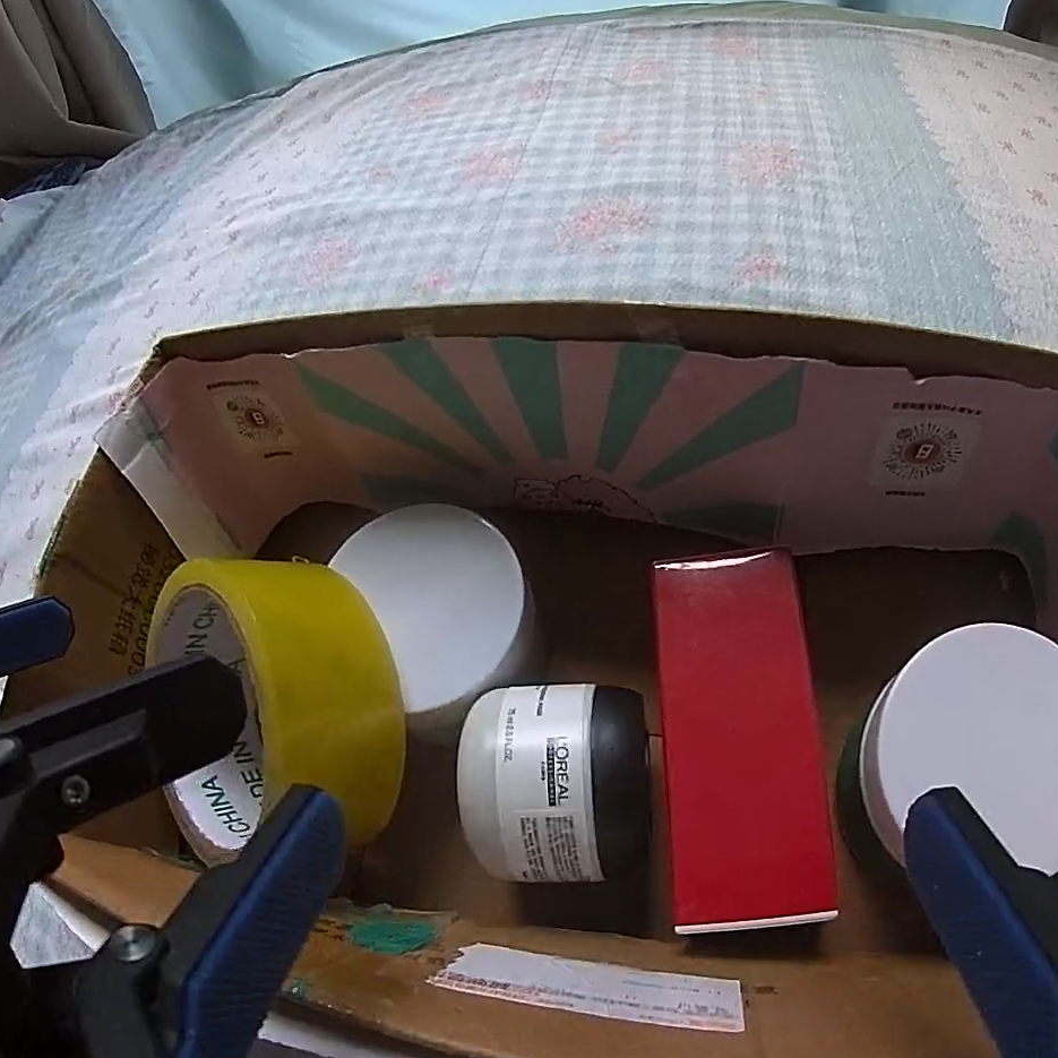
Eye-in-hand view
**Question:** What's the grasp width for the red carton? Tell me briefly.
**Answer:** About 0.042 m across.

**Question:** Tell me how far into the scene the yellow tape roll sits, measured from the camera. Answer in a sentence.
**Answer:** The depth is 0.157 m.

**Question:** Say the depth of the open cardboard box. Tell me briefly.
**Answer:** Approximately 0.106 m.

